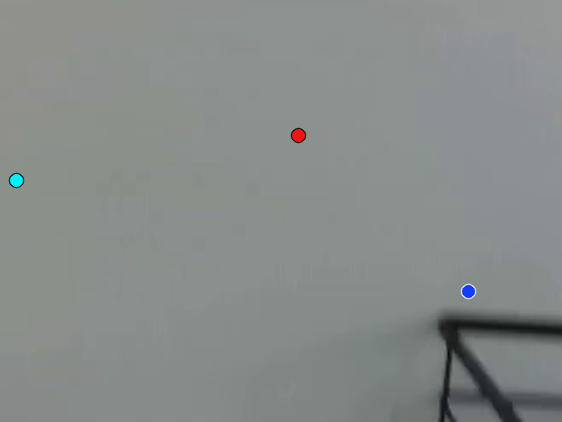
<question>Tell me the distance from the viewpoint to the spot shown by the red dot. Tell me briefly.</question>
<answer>Close to 61.8 cm.</answer>
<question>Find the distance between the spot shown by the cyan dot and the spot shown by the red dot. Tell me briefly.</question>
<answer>Best guess: 16.8 cm.</answer>
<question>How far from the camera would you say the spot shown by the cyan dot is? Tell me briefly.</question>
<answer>It's roughly 60.8 cm from the lens.</answer>
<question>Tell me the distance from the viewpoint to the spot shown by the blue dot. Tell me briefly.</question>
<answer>67.4 cm.</answer>
